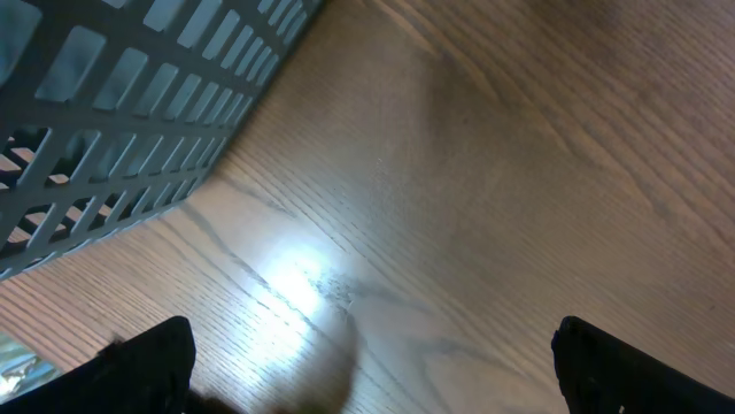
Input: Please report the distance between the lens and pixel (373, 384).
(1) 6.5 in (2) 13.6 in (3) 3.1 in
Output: 2
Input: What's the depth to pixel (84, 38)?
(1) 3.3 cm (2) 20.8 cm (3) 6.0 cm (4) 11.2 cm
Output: 4
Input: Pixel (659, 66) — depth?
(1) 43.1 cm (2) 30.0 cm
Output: 2
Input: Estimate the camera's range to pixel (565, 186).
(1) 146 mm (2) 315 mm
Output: 2
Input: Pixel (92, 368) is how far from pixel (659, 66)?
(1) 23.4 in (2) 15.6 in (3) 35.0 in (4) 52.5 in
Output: 2
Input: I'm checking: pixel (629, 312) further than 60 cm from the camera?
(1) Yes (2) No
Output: 2
